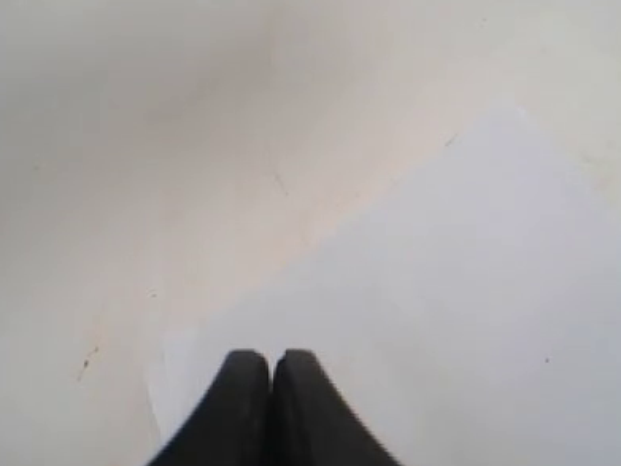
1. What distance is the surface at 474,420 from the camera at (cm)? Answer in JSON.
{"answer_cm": 30.3}
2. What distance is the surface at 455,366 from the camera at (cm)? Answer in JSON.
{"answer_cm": 31.8}
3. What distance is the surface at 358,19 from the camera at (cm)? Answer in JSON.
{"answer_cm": 46.1}
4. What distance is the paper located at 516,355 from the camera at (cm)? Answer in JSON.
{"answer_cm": 30.7}
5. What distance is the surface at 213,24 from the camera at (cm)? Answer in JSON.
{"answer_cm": 54.1}
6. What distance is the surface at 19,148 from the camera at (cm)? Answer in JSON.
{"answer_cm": 60.3}
